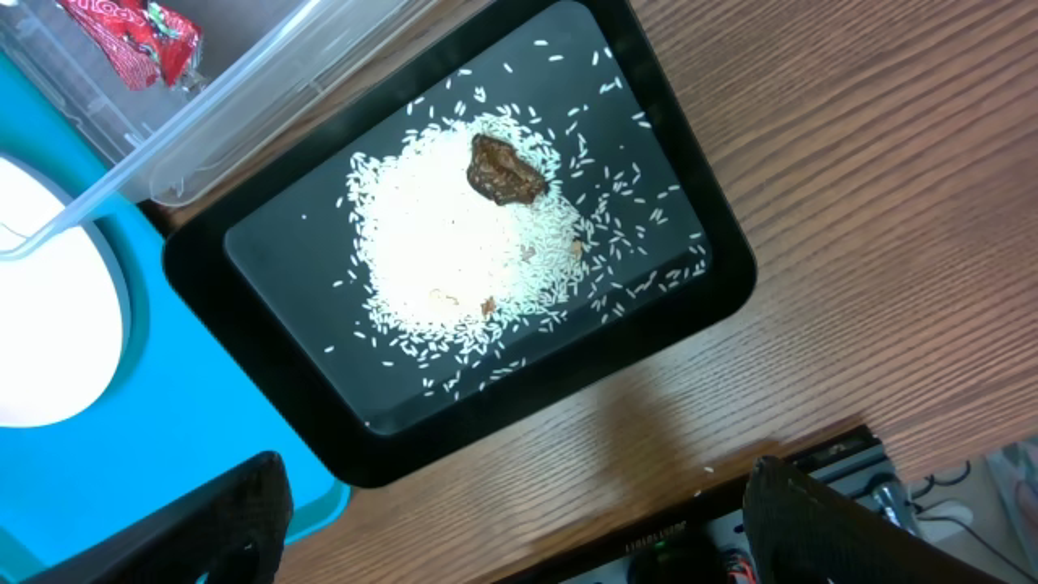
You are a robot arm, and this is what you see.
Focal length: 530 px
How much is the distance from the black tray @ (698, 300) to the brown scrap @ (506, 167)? They're about 13.1 cm apart.
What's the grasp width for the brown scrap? 2.8 cm
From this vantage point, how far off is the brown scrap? Close to 28.3 cm.
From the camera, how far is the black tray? It's 29.9 cm away.
